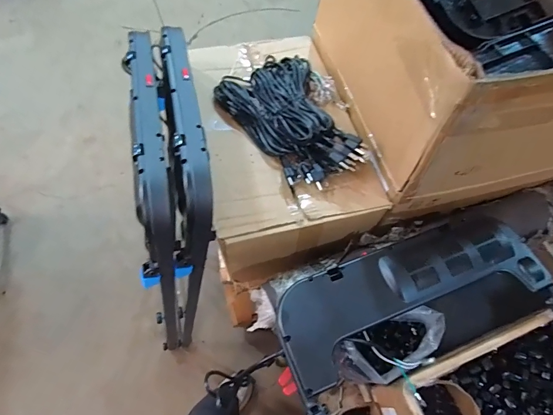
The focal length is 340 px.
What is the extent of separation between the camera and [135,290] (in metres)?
1.503

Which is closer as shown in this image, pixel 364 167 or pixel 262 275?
pixel 364 167

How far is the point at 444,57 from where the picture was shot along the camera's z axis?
46.2 cm

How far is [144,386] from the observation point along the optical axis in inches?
52.85

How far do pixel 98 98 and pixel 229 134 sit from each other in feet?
4.820

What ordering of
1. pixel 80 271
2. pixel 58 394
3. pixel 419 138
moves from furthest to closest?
1. pixel 80 271
2. pixel 58 394
3. pixel 419 138

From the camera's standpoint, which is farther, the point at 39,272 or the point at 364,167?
the point at 39,272

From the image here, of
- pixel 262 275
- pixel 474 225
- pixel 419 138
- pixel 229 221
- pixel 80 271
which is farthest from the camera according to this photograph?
pixel 80 271

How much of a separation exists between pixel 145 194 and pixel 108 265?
1.138m

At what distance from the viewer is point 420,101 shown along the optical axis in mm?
541

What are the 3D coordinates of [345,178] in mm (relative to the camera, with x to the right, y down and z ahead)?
(140, -58, 703)

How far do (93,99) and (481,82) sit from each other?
193.3cm

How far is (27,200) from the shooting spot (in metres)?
1.647

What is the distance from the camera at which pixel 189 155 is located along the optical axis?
1.764 feet

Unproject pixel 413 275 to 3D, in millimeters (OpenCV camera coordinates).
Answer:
(238, 119, 604)

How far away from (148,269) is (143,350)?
3.033ft

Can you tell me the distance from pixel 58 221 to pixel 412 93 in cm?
169.4

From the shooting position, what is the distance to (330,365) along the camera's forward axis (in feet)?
1.723

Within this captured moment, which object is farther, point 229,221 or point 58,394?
point 58,394

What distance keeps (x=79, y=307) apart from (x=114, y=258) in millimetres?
244

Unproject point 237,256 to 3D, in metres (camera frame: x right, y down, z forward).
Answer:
(-0.078, 0.098, 0.676)

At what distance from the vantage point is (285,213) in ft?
2.171

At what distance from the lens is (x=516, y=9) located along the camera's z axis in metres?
0.595
